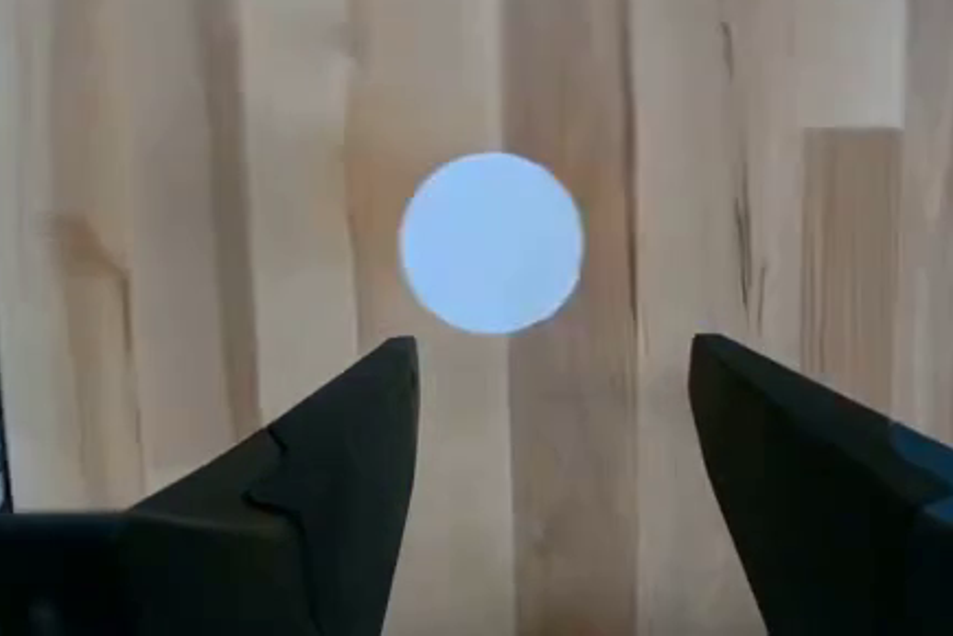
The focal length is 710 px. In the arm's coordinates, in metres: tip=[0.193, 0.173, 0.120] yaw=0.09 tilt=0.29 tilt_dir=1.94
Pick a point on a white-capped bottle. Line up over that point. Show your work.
White-capped bottle: at (489, 242)
Where the gripper would land: (564, 299)
Gap right in the picture ≈ -0.018 m
Gap up in the picture ≈ 0.014 m
Picture right, in the arm's axes = (cos(yaw), sin(yaw)) = (cos(0.09), sin(0.09)) = (0.996, 0.090)
Picture up, in the arm's axes = (-sin(yaw), cos(yaw)) = (-0.090, 0.996)
Move = gap right · picture right + gap up · picture up = -0.018 · (0.996, 0.090) + 0.014 · (-0.090, 0.996) = (-0.019, 0.012) m
Target = tip + move = (0.193, 0.173) + (-0.019, 0.012) = (0.174, 0.185) m
Length of the move = √((-0.019)² + 0.012²) = 0.022 m
Lined up before moving (within 0.02 m)? 0.022 ≥ 0.02, so no
